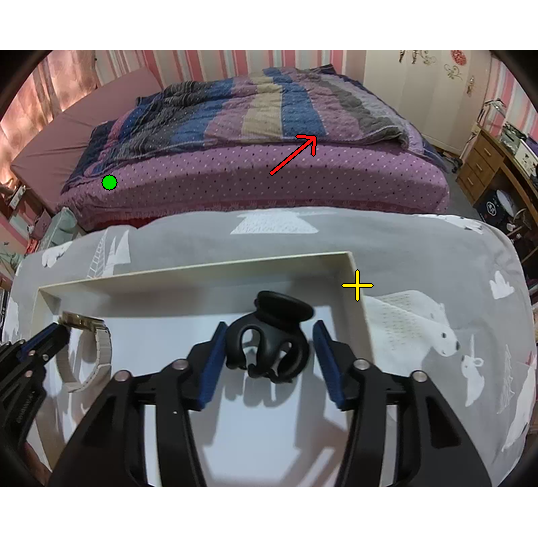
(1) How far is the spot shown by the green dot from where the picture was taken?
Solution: about 72.8 cm
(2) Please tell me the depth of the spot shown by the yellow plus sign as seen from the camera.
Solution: about 11.2 cm
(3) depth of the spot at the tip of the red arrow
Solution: about 64.0 cm
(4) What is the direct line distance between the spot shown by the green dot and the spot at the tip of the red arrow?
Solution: about 96.6 cm
